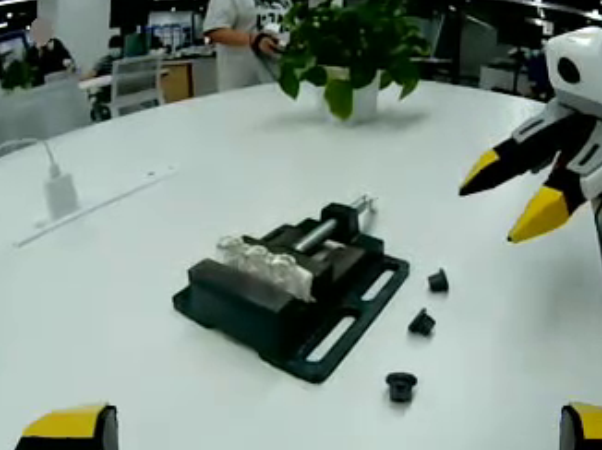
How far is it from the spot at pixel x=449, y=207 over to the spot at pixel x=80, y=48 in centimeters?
606.2 centimetres
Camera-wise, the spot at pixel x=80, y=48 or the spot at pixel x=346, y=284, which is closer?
the spot at pixel x=346, y=284
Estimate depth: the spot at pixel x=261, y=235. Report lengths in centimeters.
39.3 centimetres
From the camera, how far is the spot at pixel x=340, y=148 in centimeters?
68.2 centimetres
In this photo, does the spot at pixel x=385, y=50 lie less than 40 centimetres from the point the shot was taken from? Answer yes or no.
no
